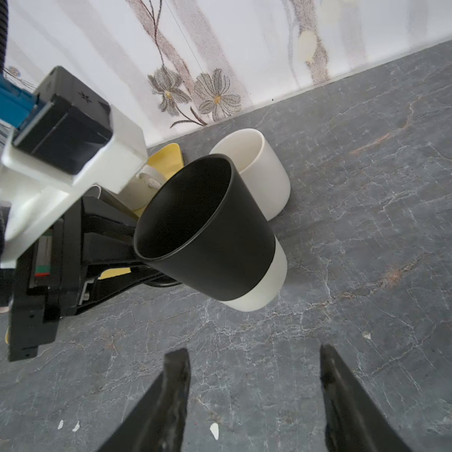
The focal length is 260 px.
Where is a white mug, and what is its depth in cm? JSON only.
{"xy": [261, 170], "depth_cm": 29.0}
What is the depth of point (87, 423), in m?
0.299
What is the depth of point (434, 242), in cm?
24.6
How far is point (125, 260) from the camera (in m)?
0.183
